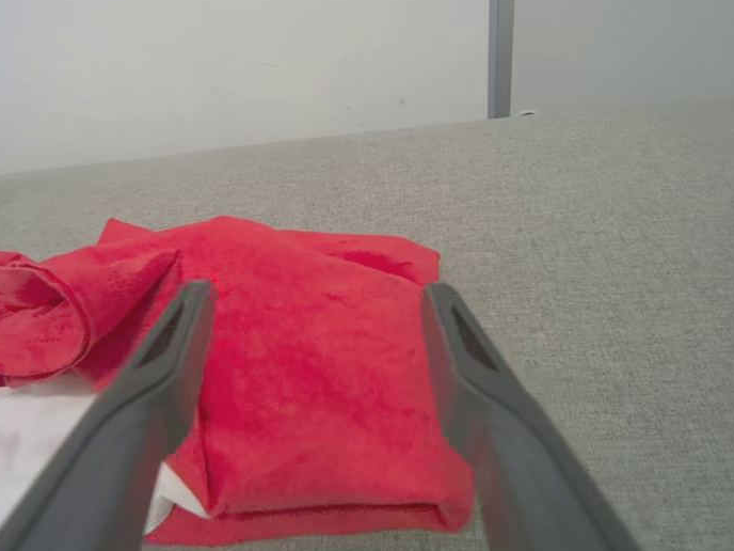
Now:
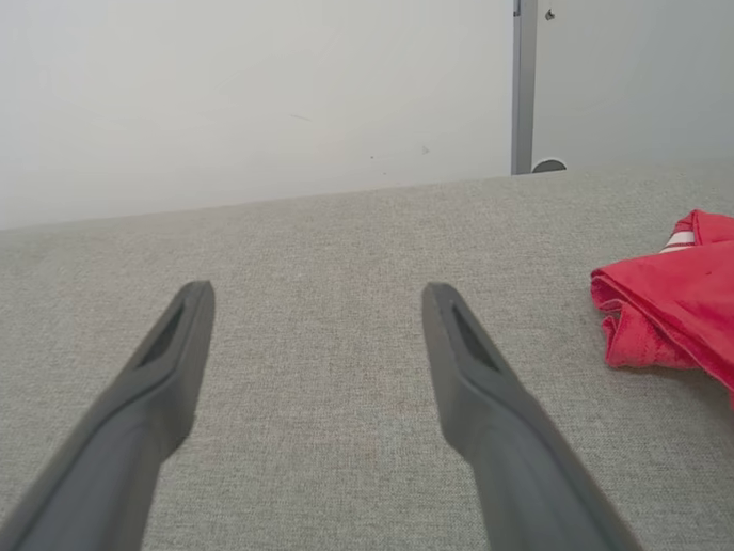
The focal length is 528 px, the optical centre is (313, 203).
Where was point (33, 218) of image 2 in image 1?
[8, 172]
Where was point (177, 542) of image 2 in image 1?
hidden
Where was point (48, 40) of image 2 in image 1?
out of view
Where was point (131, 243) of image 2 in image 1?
[98, 185]
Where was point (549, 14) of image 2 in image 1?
out of view
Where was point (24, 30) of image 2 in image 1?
out of view
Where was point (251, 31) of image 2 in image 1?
out of view
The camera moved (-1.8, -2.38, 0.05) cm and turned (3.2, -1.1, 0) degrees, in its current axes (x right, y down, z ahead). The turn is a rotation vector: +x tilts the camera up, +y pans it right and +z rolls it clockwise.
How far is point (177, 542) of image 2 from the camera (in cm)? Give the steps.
Match in image 1: hidden, so can't triangulate
Depth by eye: about 21.0 cm
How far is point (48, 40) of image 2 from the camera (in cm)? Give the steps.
Match in image 1: out of view, so can't triangulate
Depth by eye: about 62.5 cm
